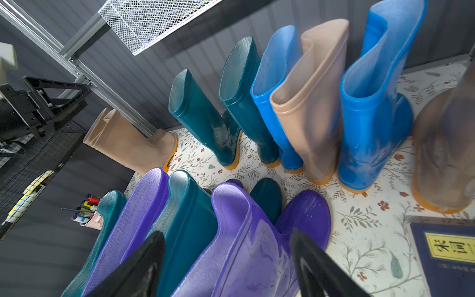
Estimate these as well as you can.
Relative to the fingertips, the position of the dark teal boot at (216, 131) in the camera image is higher.
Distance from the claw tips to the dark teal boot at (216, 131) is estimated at 38 cm.
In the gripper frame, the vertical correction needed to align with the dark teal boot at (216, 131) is 8 cm down.
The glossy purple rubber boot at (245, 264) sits 7 cm from the gripper's fingertips.
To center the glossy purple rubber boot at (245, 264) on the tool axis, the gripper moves 1 cm right and 6 cm down.
